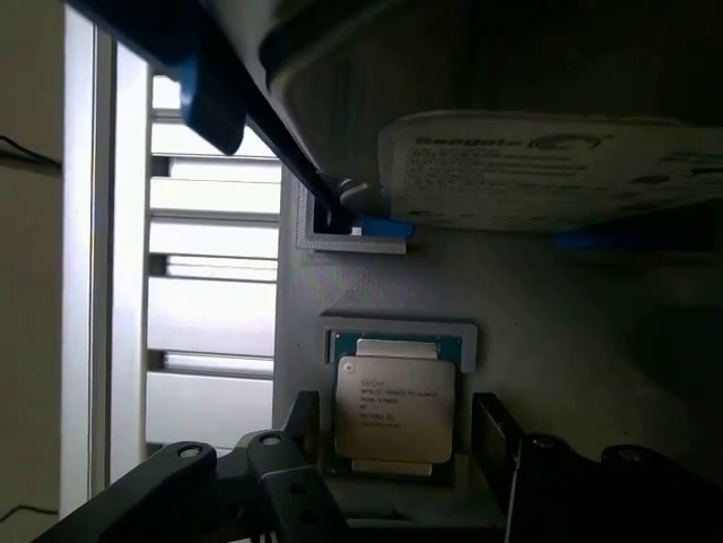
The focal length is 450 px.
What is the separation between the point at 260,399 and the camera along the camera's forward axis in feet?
0.581

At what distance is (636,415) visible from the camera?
163 millimetres

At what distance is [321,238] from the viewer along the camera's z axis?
127 mm

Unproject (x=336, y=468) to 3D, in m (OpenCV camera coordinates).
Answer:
(-0.009, 0.069, 0.160)

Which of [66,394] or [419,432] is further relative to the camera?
[66,394]

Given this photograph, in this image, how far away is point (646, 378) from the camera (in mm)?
161

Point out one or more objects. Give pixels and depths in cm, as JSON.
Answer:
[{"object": "cpu", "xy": [395, 413], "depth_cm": 15.2}]

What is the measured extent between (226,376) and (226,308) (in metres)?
0.027

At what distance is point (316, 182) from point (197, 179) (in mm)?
100

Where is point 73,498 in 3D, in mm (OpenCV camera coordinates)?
(-118, 91, 180)

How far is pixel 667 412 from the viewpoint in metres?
0.162

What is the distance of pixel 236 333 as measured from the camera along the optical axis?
17.7 cm

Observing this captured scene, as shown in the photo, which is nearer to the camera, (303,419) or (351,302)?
(303,419)

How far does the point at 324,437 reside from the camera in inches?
6.32

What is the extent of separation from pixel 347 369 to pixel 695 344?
0.126 m

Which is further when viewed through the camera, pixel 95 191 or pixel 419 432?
pixel 95 191

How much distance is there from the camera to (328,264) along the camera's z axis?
0.165 m

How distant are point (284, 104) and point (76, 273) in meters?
0.168
